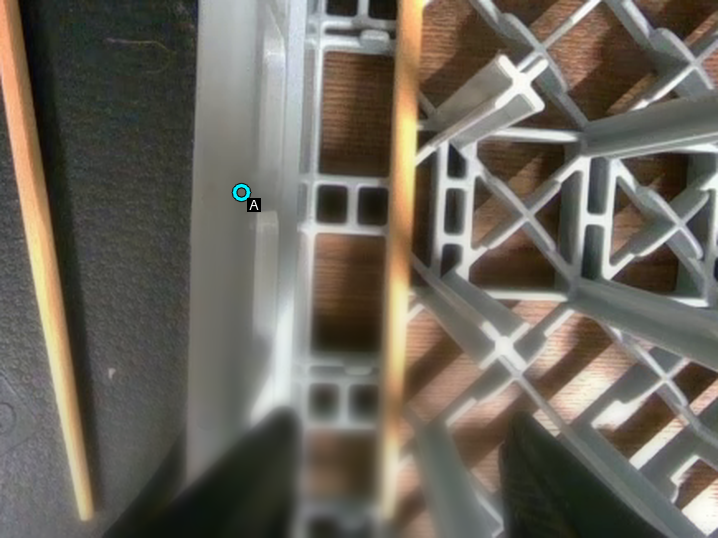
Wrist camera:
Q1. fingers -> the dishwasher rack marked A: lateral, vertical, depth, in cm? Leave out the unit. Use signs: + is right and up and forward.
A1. (-2.9, 3.8, 2.1)

